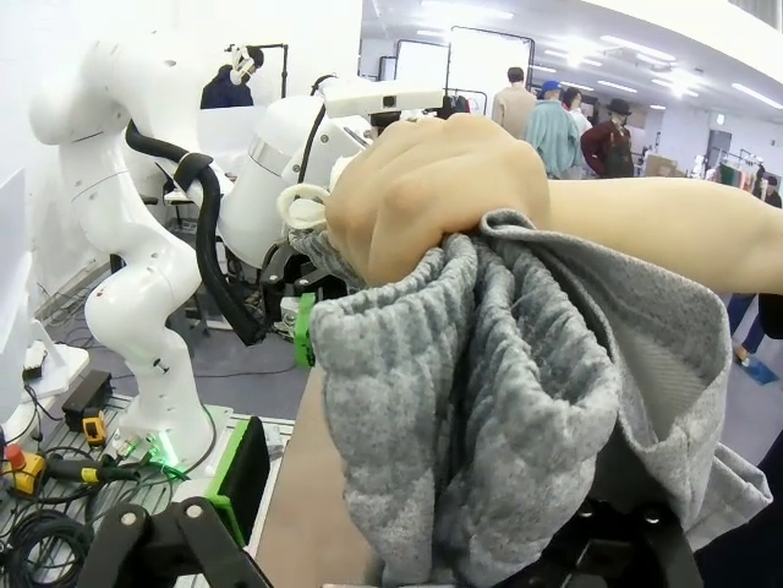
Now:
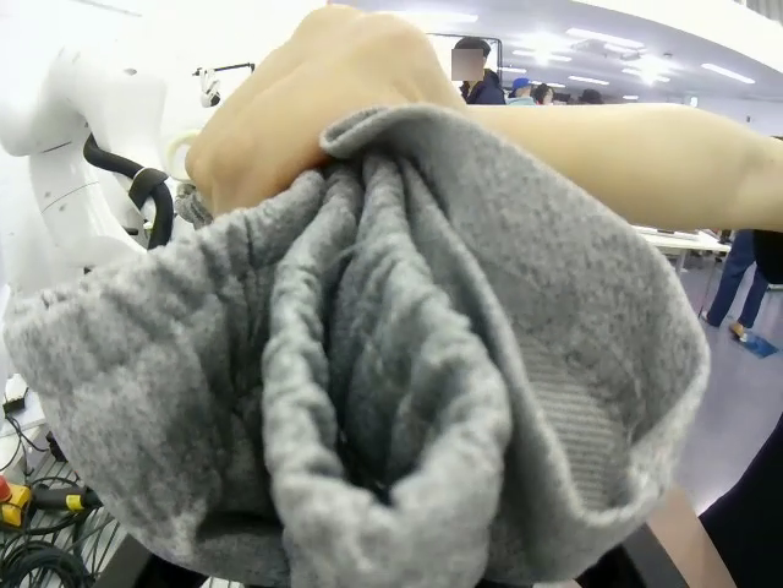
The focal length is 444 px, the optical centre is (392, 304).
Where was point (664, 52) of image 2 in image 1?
[696, 67]
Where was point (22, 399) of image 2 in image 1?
[39, 368]
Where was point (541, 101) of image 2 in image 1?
[569, 105]
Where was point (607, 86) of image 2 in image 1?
[636, 94]
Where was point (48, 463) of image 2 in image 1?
[61, 432]
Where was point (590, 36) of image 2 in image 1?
[623, 44]
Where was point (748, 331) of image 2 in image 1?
[751, 356]
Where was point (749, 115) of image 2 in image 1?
[774, 139]
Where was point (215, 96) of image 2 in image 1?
[246, 73]
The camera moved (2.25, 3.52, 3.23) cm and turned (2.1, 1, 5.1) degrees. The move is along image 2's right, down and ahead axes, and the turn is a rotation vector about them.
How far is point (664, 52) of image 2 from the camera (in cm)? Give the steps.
Same point in image 1: (696, 67)
Lens distortion: too large to triangulate
Estimated depth: about 398.4 cm
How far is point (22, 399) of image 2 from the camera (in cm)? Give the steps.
Same point in image 1: (39, 368)
Lens distortion: too large to triangulate
Estimated depth: about 72.7 cm
